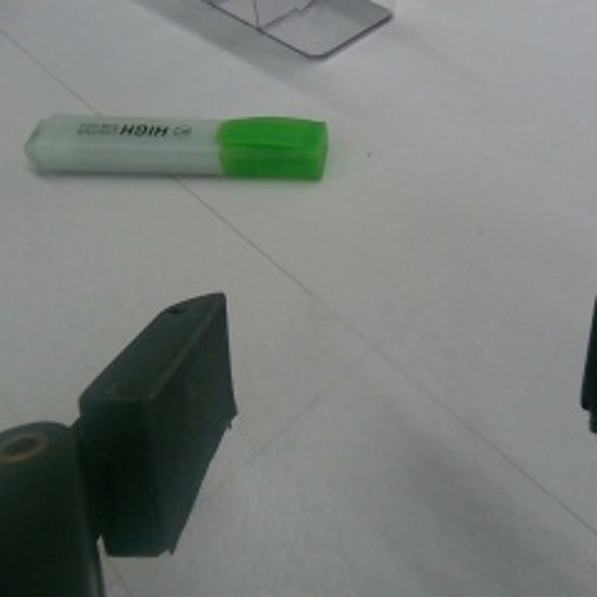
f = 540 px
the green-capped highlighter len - 12.0 cm
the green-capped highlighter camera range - 20.6 cm
